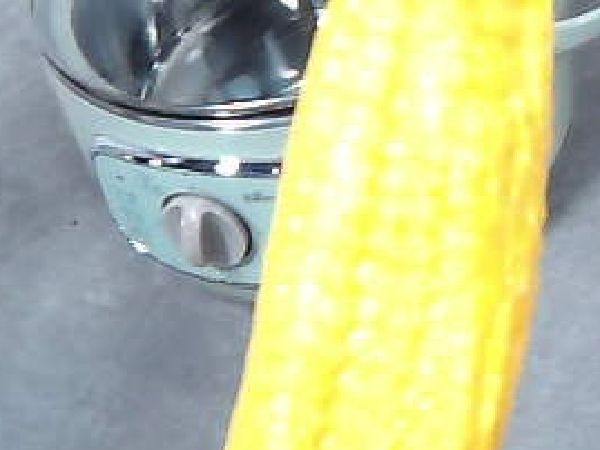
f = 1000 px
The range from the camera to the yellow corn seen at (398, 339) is 114mm.
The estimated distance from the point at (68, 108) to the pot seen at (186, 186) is 73mm.
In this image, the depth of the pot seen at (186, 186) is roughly 415mm.
